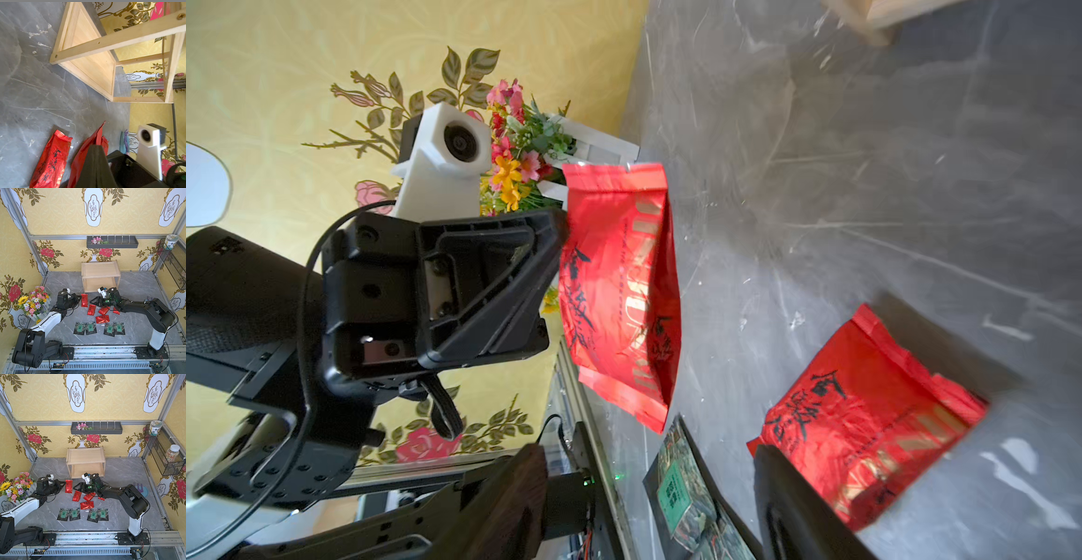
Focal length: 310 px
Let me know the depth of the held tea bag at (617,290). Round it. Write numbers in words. Twelve centimetres.
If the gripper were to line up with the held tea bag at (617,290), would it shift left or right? Left.
